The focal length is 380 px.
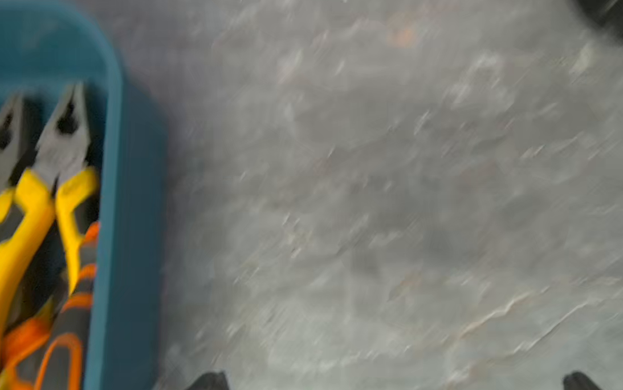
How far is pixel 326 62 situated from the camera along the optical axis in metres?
0.249

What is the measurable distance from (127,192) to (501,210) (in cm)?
19.9

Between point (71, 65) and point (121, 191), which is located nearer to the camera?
point (121, 191)

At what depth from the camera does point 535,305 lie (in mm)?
205

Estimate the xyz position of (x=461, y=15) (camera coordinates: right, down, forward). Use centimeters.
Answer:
(10.2, -11.4, 24.2)

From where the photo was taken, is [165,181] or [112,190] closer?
[112,190]

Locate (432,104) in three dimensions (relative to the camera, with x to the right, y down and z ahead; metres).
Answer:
(0.078, -0.054, 0.233)

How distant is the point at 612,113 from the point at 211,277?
0.876ft

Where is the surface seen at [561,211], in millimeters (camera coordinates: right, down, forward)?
(153, 10, 210)

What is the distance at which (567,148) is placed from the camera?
21.6cm

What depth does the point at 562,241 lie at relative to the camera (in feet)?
0.681

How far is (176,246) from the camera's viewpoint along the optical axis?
24.3 centimetres

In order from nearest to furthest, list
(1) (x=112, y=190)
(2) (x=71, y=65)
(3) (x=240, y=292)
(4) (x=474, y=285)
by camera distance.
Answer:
(1) (x=112, y=190), (4) (x=474, y=285), (3) (x=240, y=292), (2) (x=71, y=65)

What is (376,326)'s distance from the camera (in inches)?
8.55

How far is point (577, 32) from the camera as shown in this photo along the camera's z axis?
22.8 centimetres

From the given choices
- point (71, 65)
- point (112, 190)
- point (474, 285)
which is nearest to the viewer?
point (112, 190)

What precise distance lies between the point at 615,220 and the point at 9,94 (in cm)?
37.3

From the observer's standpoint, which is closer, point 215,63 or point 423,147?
point 423,147

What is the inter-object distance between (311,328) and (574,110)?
0.680ft

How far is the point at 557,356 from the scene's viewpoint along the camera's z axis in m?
0.198

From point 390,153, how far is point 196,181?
0.385 ft

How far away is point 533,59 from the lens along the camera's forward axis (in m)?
0.229
